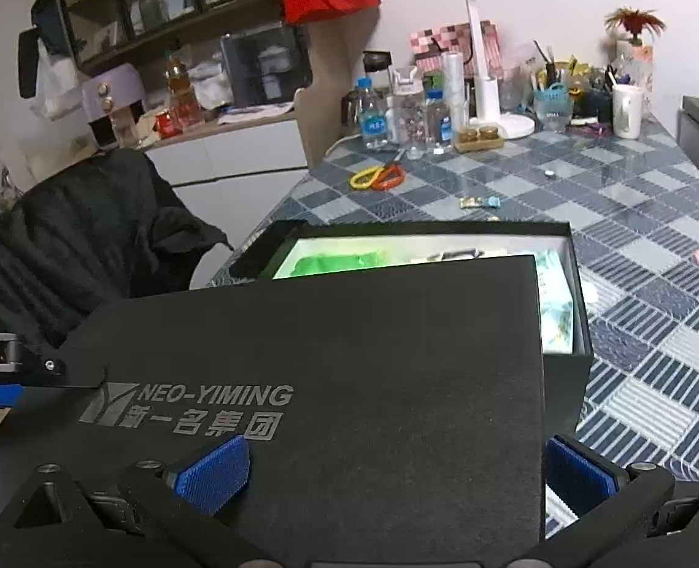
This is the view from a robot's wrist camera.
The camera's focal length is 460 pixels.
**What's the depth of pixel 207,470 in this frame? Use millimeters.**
Looks like 102 millimeters.

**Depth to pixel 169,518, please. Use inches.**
Around 2.6 inches.

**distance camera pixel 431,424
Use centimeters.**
12.7 centimeters or so.

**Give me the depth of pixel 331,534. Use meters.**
The camera is 0.106 meters from pixel 331,534.

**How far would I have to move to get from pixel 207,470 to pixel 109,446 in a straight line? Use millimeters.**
Estimated: 79 millimeters.

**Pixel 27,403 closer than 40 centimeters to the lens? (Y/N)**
Y

